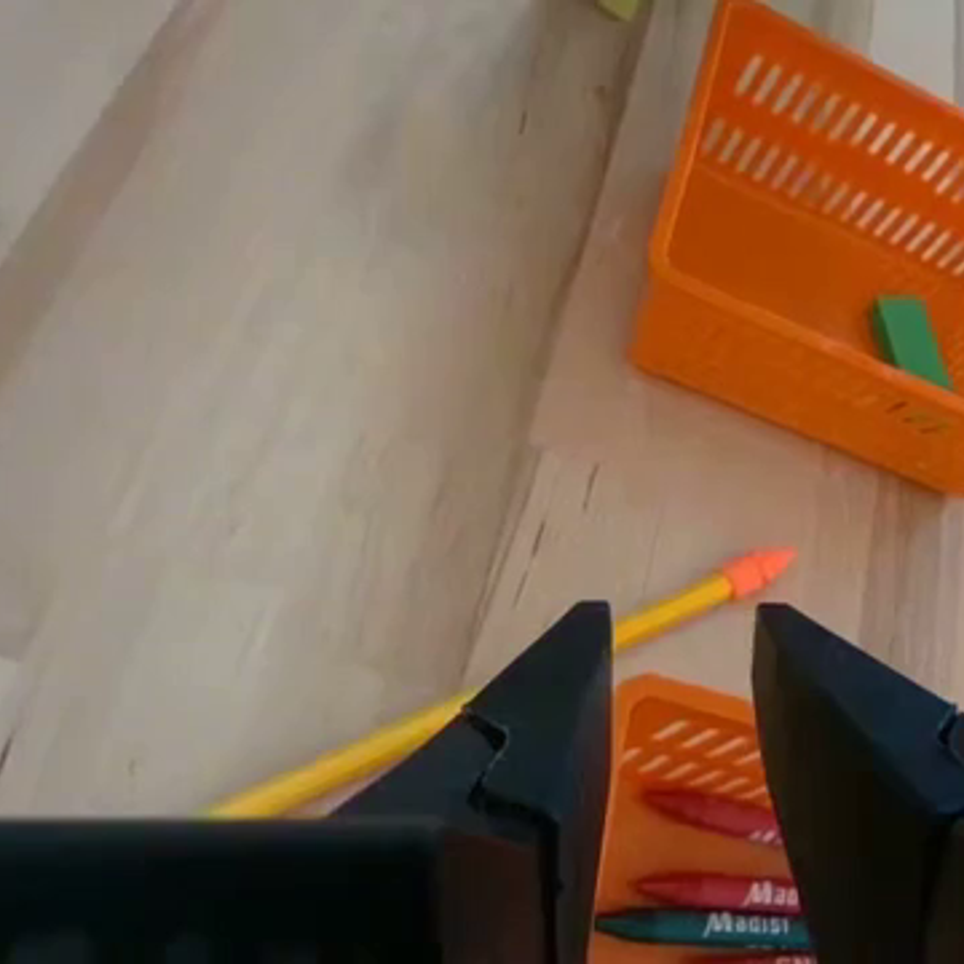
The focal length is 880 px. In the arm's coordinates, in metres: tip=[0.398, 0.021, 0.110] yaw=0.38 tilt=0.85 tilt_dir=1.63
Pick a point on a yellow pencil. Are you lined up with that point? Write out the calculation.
Yellow pencil: pixel (743, 577)
Going straight down, the gripper lands at: (488, 761)
Gap right in the picture ≈ 0.066 m
Gap up in the picture ≈ 0.051 m
Picture right, in the arm's axes = (cos(yaw), sin(yaw)) = (cos(0.38), sin(0.38)) = (0.929, 0.371)
Picture up, in the arm's axes = (-sin(yaw), cos(yaw)) = (-0.371, 0.929)
Move = gap right × picture right + gap up × picture up = 0.066 × (0.929, 0.371) + 0.051 × (-0.371, 0.929) = (0.042, 0.072) m
Goal = tip + move = (0.398, 0.021) + (0.042, 0.072) = (0.440, 0.093) m
Length of the move = √(0.042² + 0.072²) = 0.083 m
Lined up (within 0.02 m)? 0.083 ≥ 0.02, so no
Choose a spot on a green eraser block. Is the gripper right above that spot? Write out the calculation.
Green eraser block: pixel (898, 311)
Going straight down, the gripper lands at: (488, 761)
Gap right in the picture ≈ 0.132 m
Gap up in the picture ≈ 0.155 m
Picture right, in the arm's axes = (cos(yaw), sin(yaw)) = (cos(0.38), sin(0.38)) = (0.929, 0.371)
Picture up, in the arm's axes = (-sin(yaw), cos(yaw)) = (-0.371, 0.929)
Move = gap right × picture right + gap up × picture up = 0.132 × (0.929, 0.371) + 0.155 × (-0.371, 0.929) = (0.065, 0.193) m
Goal = tip + move = (0.398, 0.021) + (0.065, 0.193) = (0.463, 0.214) m
Length of the move = √(0.065² + 0.193²) = 0.204 m
Lined up (within 0.02 m)? 0.204 ≥ 0.02, so no
